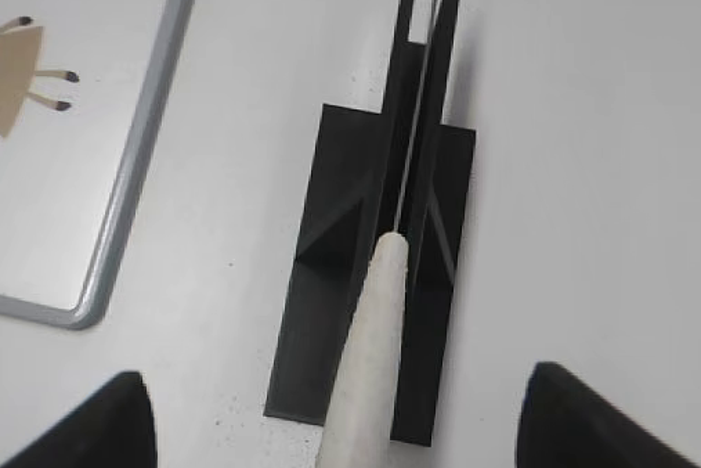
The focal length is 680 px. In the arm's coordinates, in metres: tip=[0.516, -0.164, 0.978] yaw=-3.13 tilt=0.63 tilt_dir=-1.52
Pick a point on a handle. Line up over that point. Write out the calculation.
Handle: pixel (360, 428)
Spot straight below the gripper: (345, 418)
Error right in the image ~ 0.004 m
Error up in the image ~ -0.003 m
Image right, in the arm's axes = (cos(yaw), sin(yaw)) = (cos(-3.13), sin(-3.13)) = (-1.000, -0.012)
Image up, in the arm's axes = (-sin(yaw), cos(yaw)) = (0.012, -1.000)
Move = error right * image right + error up * image up = 0.004 * (-1.000, -0.012) + (-0.003) * (0.012, -1.000) = (-0.004, 0.003) m
Goal = tip + move = (0.516, -0.164) + (-0.004, 0.003) = (0.512, -0.161) m
Length of the move = sqrt((-0.004)**2 + 0.003**2) = 0.005 m
Lined up before moving (within 0.02 m)? 0.005 < 0.02, so yes
